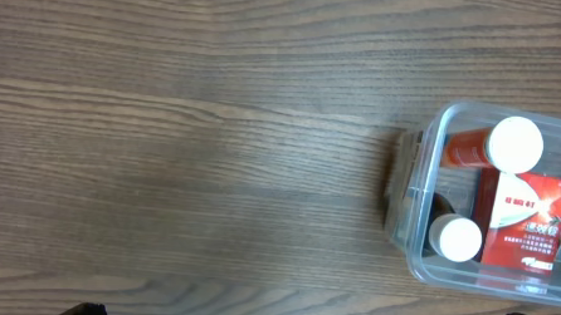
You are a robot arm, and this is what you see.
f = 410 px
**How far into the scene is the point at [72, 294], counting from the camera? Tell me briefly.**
Roughly 35.6 centimetres.

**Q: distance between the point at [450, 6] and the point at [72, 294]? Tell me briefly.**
Best guess: 42.8 centimetres.

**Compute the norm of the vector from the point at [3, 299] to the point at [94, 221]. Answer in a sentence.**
They're about 10.2 centimetres apart.

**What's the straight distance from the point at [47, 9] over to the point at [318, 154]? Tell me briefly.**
About 26.0 centimetres.

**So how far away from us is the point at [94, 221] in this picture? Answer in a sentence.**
Its depth is about 35.8 centimetres.

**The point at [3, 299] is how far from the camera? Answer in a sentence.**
The camera is 35.3 centimetres from the point at [3, 299].

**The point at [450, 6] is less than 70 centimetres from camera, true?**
Yes.

